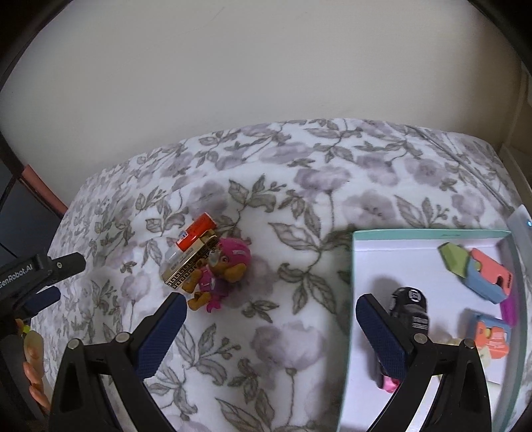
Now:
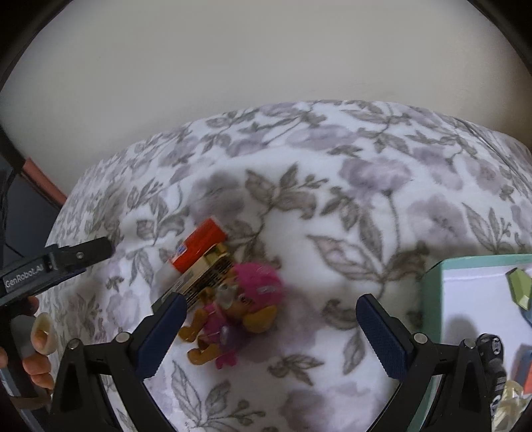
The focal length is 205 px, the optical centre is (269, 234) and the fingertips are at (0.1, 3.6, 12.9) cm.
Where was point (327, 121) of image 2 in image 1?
[292, 139]
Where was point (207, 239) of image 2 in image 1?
[202, 227]
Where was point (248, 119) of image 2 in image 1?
[232, 138]
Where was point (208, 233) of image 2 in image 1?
[203, 223]
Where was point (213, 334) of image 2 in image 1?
[205, 285]
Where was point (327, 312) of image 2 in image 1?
[281, 271]
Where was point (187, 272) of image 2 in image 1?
[188, 249]
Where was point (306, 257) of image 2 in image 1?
[267, 236]
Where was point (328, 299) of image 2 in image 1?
[281, 262]
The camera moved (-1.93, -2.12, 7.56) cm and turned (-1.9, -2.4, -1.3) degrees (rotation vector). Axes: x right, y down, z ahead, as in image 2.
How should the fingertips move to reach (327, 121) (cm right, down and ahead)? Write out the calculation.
In image 1: (292, 139)
Lens distortion: too large to triangulate
Depth by eye ≈ 21.2 cm
Right of the camera ≈ 6.9 cm
Down from the camera ≈ -13.5 cm
Offset = (right, down, depth) - fingertips = (6.9, -13.5, 21.2) - (0.1, 3.6, 12.9) = (6.8, -17.1, 8.3) cm
Between the fingers? no
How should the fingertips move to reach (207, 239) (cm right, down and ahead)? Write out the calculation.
In image 1: (202, 227)
Lens distortion: small
Without the rotation = (202, 227) rotated by (1.9, 2.4, 1.3) degrees = (212, 219)
Shift in y = 219 - 239 = -20 px
Pixels from centre = 219 - 234 = -15 px
Depth = (focal length · move down - pixels from centre · move ahead) / shift = (205 · (-2.12) - (-15) · 7.56) / (-20) = (-434.6 - (-113.4)) / (-20) = -321.2 / (-20) = 16.1 cm
Right of the camera ≈ -5.1 cm
Down from the camera ≈ 0.4 cm
Offset = (right, down, depth) - fingertips = (-5.1, 0.4, 16.1) - (0.1, 3.6, 12.9) = (-5.2, -3.2, 3.2) cm
Between the fingers? no
